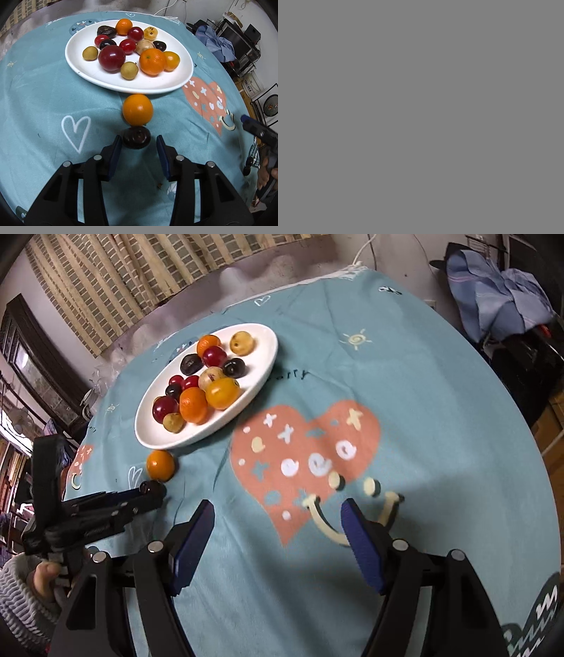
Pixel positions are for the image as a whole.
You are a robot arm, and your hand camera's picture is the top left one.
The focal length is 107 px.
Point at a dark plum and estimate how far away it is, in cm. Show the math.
Pixel: (136, 137)
Edges: (122, 137), (151, 137)
Size in pixels = 151 - 122 = 29 px
Real size ~ 3.1 cm
Depth = focal length * real size / size in pixels = 107 * 3.1 / 29 = 11.4 cm
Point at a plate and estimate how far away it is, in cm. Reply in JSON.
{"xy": [182, 76], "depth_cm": 16.9}
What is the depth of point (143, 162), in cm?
12.0
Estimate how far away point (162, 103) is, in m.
0.161
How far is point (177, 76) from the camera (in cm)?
18.2
